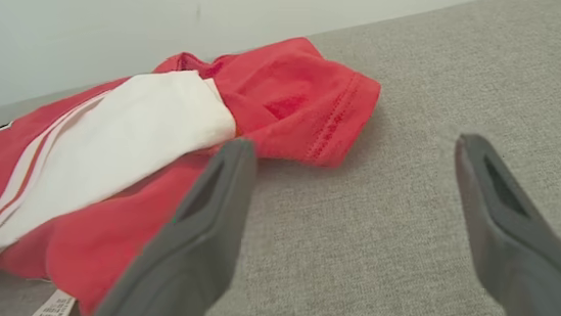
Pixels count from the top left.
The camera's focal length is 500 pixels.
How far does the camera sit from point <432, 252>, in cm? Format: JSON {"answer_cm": 20.8}
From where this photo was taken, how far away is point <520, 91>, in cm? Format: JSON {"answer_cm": 28.6}
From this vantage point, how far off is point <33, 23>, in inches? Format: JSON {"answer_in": 26.3}
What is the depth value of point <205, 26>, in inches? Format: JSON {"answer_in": 26.1}
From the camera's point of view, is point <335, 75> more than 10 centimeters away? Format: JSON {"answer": true}
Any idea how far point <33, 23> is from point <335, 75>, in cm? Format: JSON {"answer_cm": 52.7}
